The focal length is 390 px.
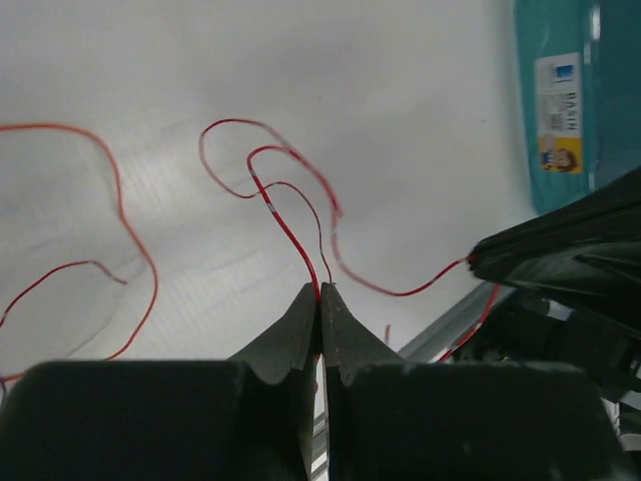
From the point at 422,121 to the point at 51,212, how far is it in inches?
12.18

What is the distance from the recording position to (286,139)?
0.964ft

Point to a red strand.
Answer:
[290,235]

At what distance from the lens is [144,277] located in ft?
0.845

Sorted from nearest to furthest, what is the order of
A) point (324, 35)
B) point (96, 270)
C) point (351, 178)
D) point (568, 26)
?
point (96, 270) < point (324, 35) < point (351, 178) < point (568, 26)

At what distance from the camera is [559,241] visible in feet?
0.489

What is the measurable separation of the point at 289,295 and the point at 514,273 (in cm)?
19.3

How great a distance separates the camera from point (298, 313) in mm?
108

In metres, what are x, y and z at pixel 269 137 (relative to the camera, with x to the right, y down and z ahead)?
(-0.029, -0.083, 0.286)

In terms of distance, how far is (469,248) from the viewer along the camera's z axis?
1.442ft

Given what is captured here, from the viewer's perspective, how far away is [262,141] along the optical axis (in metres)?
0.284

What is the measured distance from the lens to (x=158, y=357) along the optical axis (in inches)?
10.71

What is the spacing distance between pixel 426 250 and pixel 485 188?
114mm

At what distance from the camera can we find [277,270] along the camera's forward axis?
31.0 centimetres

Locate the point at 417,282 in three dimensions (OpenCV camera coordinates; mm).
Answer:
(111, 33, 401)

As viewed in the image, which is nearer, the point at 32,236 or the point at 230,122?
the point at 32,236

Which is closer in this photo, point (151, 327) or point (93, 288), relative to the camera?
point (93, 288)

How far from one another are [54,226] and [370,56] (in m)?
0.265
